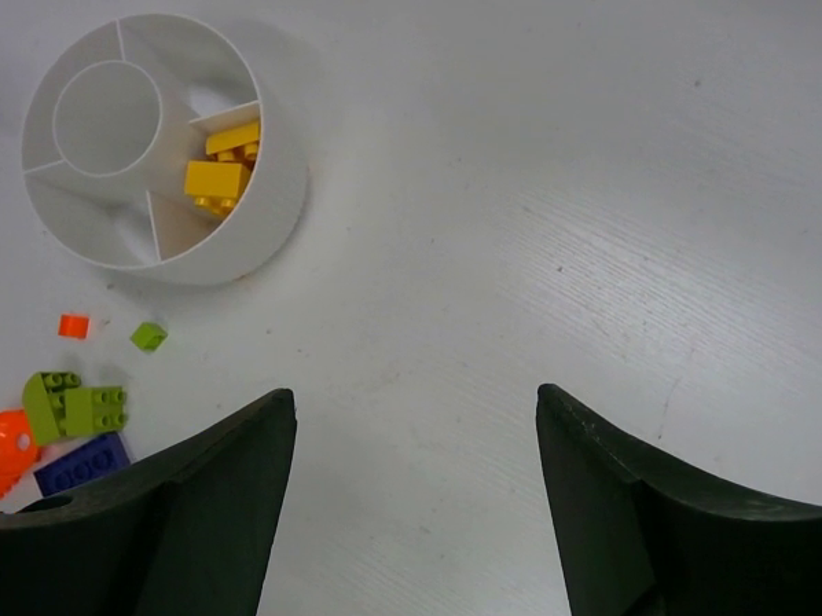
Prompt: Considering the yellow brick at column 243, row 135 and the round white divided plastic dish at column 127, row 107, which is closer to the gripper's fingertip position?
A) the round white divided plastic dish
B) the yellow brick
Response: B

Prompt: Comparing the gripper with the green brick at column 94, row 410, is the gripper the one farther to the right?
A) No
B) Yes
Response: B

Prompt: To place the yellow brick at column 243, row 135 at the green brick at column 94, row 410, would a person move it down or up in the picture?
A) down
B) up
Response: A

